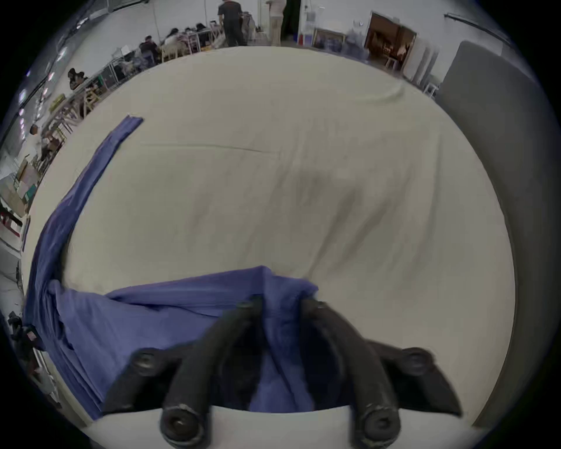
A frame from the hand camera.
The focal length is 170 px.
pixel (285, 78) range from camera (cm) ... 24.2
